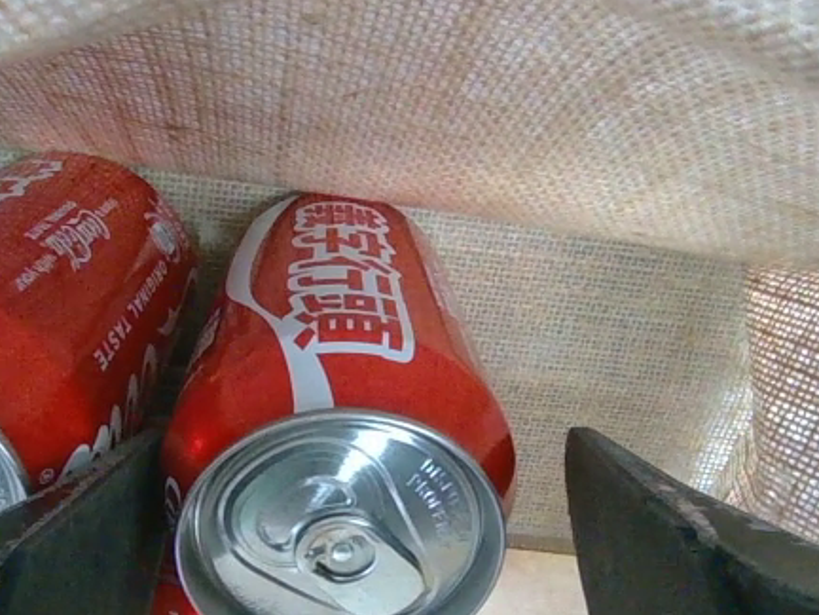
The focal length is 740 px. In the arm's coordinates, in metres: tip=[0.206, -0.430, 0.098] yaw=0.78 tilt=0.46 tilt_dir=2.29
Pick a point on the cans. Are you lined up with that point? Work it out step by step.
Cans: at (336, 460)
Going straight down, the gripper lands at: (365, 439)
Offset right in the image ≈ -0.005 m
Offset up in the image ≈ 0.019 m (as if seen from straight overhead; perspective puts the point's pixel below the landing spot)
Image right, in the arm's axes = (cos(yaw), sin(yaw)) = (cos(0.78), sin(0.78)) = (0.711, 0.703)
Image up, in the arm's axes = (-sin(yaw), cos(yaw)) = (-0.703, 0.711)
Move = offset right × image right + offset up × image up = -0.005 × (0.711, 0.703) + 0.019 × (-0.703, 0.711) = (-0.017, 0.010) m
New position = tip + move = (0.206, -0.430) + (-0.017, 0.010) = (0.189, -0.420) m
Distance to move = √((-0.017)² + 0.010²) = 0.01972 m
Lined up (within 0.02 m)? 0.01972 < 0.02, so yes
